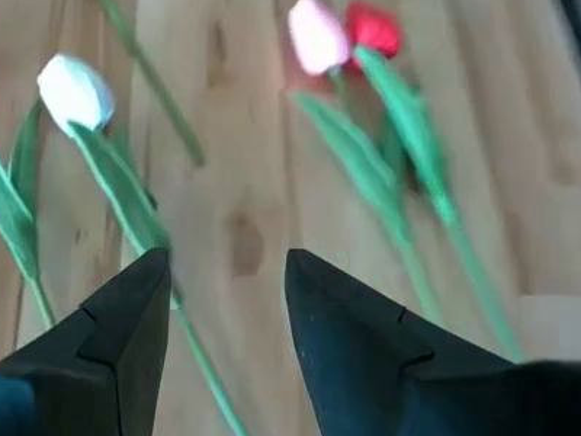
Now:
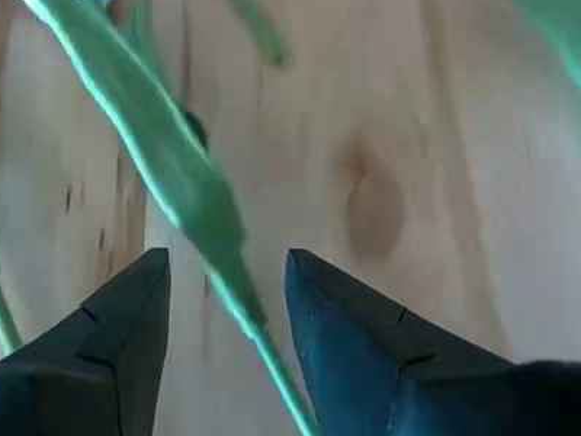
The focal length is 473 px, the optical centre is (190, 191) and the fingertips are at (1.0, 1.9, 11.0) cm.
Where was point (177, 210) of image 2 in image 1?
[140, 245]
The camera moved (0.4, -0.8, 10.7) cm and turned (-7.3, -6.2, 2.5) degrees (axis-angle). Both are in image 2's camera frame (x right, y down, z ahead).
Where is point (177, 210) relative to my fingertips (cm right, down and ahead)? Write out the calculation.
Same point in image 1: (140, 245)
Lens distortion: small, but there's too little parallax to triangulate reliably
Depth by eye ≈ 11.0 cm
Right of the camera = (x - centre x) * depth / focal length = (177 - 190) * 11.0 / 473 = -0.3 cm
Down from the camera = (y - centre y) * depth / focal length = (210 - 191) * 11.0 / 473 = 0.4 cm
Offset = (right, down, depth) - fingertips = (-0.3, 0.4, 11.0) - (1.0, 1.9, 11.0) = (-1.3, -1.5, 0.0) cm
Is that point where the fingertips would close? maybe
